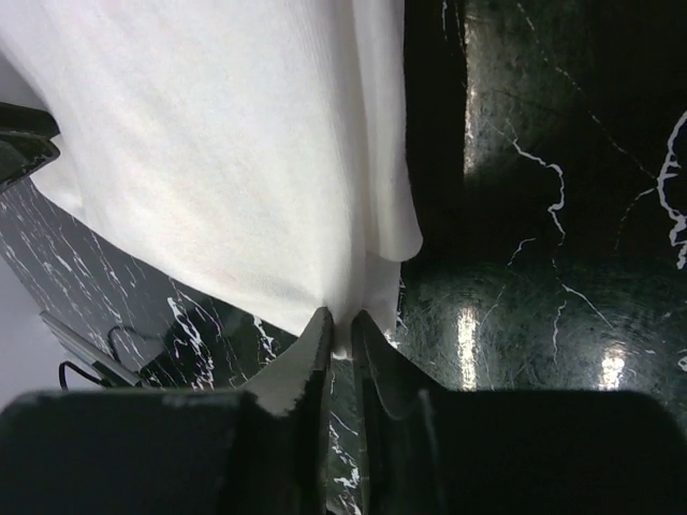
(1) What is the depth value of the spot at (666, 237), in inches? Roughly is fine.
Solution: 4 inches
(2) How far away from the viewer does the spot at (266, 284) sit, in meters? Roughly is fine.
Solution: 0.18 meters
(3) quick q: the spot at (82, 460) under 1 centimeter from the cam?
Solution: No
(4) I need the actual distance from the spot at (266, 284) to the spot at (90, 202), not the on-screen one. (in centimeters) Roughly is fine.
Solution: 14 centimeters
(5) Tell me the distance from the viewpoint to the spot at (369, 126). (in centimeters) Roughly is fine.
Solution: 11 centimeters
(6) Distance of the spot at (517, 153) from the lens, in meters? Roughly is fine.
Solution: 0.10 meters
